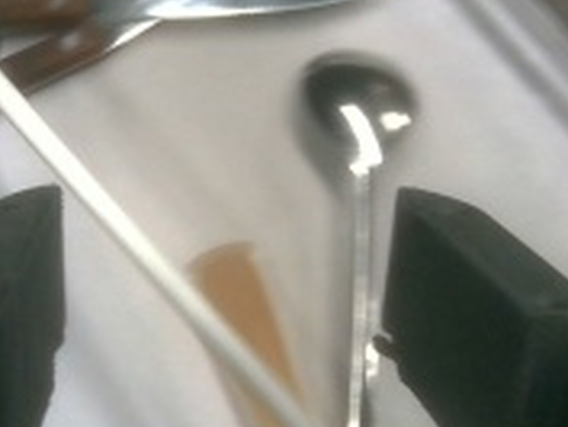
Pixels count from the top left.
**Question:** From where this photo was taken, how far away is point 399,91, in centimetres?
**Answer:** about 23.8 centimetres

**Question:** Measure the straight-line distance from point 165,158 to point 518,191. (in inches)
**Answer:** about 4.5 inches

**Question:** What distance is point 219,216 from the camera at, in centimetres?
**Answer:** about 22.3 centimetres

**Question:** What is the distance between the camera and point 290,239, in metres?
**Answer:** about 0.223 metres

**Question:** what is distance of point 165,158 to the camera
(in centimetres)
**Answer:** about 22.8 centimetres

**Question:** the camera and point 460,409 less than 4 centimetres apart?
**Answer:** no

